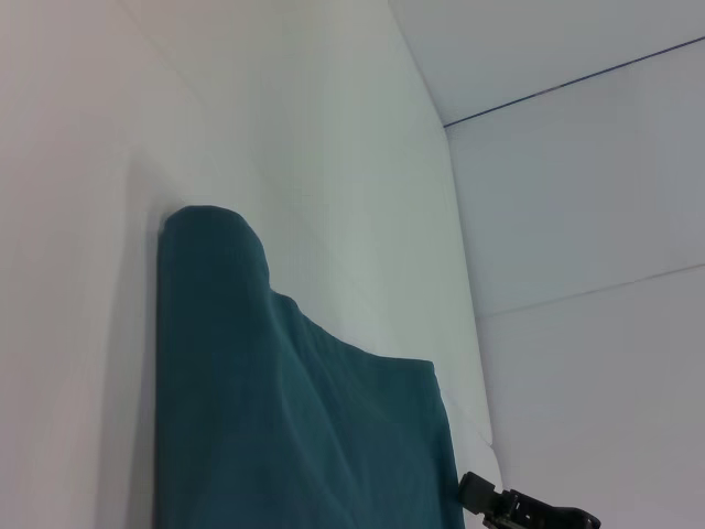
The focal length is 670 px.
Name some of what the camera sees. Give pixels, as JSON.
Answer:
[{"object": "blue shirt", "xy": [286, 419]}]

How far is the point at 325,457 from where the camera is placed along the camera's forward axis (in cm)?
38.3

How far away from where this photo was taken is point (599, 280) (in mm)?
939

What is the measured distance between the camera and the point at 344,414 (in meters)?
0.43

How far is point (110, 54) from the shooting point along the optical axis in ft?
0.99

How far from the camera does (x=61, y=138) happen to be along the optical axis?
256 mm

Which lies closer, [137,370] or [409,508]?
[137,370]

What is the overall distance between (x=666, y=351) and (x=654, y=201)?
0.23m

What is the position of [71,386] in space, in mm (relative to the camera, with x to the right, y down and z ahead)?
(-93, 40, 229)

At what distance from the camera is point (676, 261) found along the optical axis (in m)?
0.90

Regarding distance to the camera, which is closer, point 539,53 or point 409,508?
point 409,508

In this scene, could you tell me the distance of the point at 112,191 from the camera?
0.28 metres

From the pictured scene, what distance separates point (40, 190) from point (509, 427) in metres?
0.78

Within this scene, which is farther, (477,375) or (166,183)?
(477,375)

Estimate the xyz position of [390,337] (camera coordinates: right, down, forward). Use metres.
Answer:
(0.039, 0.060, 0.583)

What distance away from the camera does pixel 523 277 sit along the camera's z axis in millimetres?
1001

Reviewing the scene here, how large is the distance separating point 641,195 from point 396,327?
545 millimetres

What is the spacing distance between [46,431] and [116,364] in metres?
0.04
